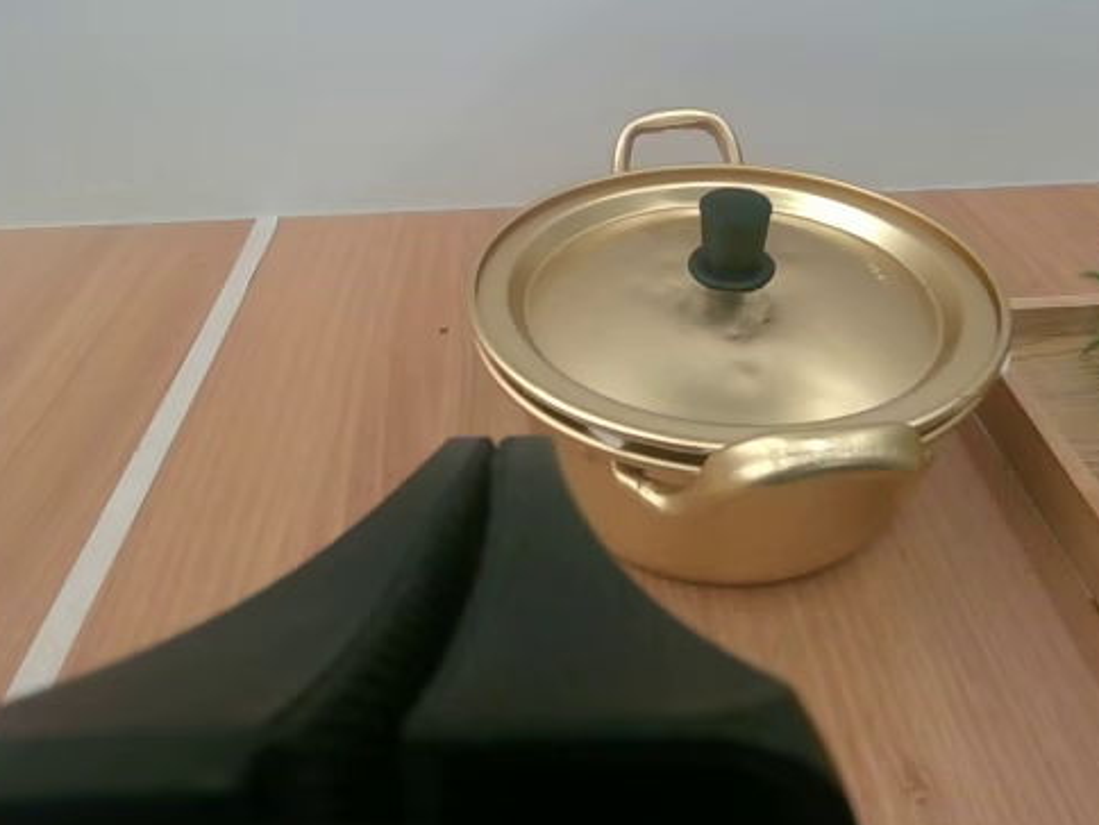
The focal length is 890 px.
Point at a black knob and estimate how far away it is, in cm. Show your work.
Position in the image: (732, 239)
Endpoints: (732, 189), (732, 292)
Span in pixels = 292 − 189 = 103 px
Actual span ≈ 3.2 cm
Depth = focal length × actual span ÷ span in pixels = 890 × 3.2 ÷ 103 = 27.7 cm
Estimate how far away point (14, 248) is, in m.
0.468
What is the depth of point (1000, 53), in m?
0.464
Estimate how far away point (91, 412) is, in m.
0.352
